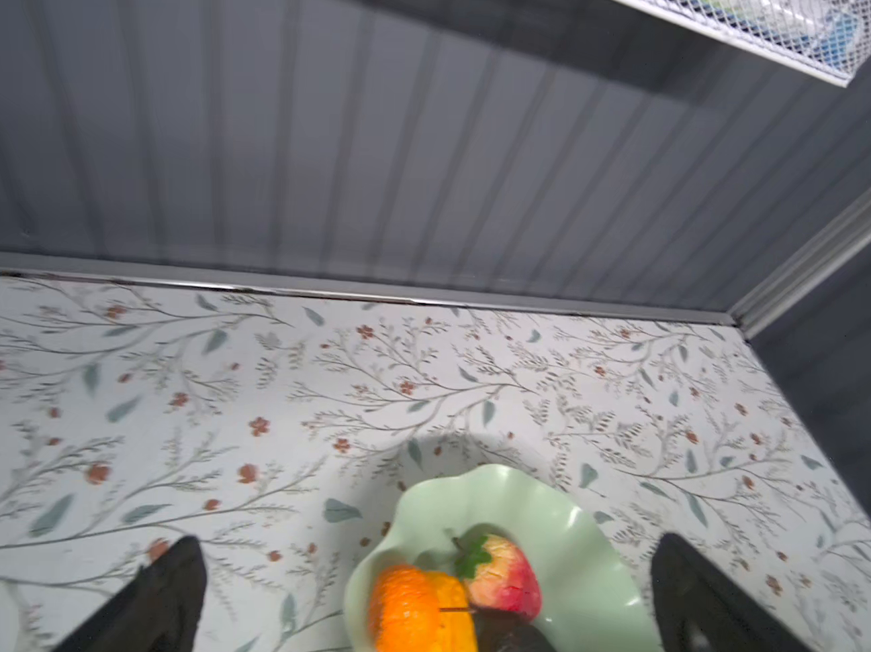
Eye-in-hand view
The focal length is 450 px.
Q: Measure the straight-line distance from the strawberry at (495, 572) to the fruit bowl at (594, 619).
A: roughly 9.3 cm
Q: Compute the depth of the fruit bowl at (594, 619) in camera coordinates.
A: Somewhere near 35.4 cm.
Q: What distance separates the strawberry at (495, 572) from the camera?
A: About 33.8 cm.
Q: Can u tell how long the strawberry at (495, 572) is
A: It's about 6.5 cm long.
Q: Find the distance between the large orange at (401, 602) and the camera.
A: I'd say 27.6 cm.
